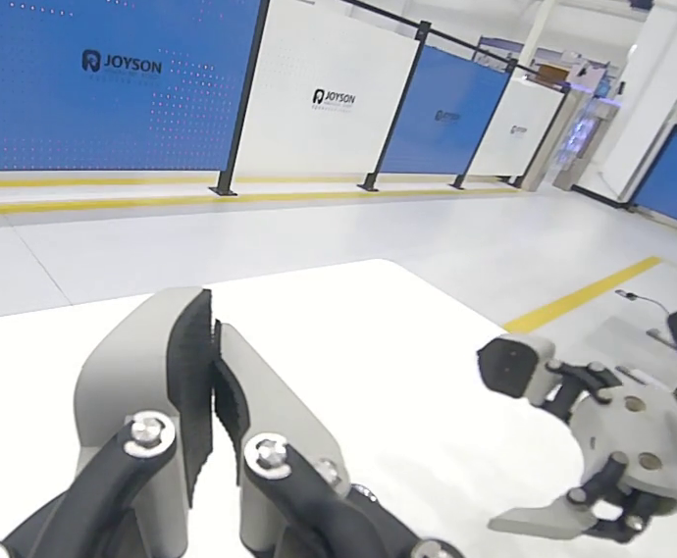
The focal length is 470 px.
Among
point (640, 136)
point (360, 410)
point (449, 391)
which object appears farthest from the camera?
point (640, 136)

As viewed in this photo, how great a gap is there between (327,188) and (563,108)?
2933 millimetres

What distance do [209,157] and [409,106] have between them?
1.749 m

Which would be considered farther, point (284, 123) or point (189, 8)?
point (284, 123)

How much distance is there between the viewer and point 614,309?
10.498 feet

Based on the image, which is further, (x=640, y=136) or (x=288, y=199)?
(x=640, y=136)

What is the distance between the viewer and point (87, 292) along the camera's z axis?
1480mm

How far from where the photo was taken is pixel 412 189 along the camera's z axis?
13.572ft

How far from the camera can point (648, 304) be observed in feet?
11.521

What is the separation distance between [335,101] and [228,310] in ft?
9.434

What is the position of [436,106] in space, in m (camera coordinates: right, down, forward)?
(0.725, -1.314, 3.983)

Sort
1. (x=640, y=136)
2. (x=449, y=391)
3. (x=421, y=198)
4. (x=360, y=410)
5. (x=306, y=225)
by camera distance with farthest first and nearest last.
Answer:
(x=640, y=136) → (x=421, y=198) → (x=306, y=225) → (x=449, y=391) → (x=360, y=410)

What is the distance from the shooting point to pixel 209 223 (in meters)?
2.268

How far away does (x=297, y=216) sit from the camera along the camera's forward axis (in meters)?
2.749

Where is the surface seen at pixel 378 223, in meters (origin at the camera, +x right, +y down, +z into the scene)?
(0.237, -0.344, 3.109)

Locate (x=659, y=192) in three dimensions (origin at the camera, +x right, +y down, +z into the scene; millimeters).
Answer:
(3231, -858, 5559)

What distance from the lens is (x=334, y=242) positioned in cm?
259.9

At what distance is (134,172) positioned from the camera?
243.4cm

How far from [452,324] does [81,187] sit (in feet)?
6.693

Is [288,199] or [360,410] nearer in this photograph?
[360,410]

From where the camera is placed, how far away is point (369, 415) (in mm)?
484

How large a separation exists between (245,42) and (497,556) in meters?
2.593

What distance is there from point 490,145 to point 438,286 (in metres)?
2.663
